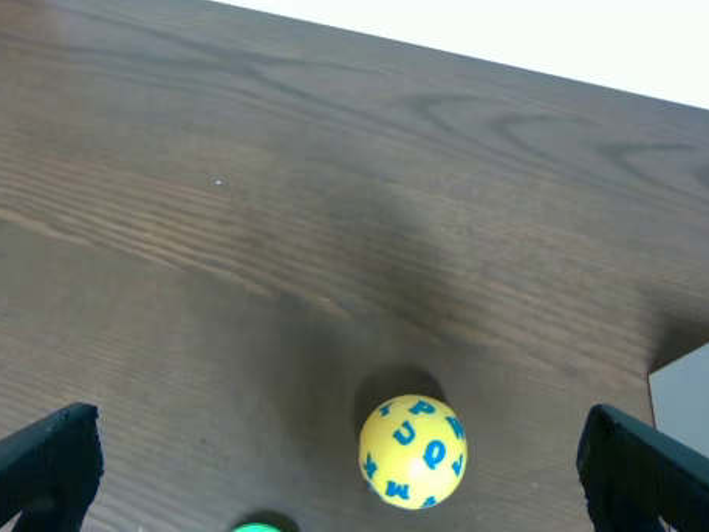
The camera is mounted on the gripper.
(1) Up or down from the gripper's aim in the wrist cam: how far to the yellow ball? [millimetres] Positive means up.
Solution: -145
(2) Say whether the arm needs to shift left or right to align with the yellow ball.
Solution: right
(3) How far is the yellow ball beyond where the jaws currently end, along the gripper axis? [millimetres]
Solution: 136
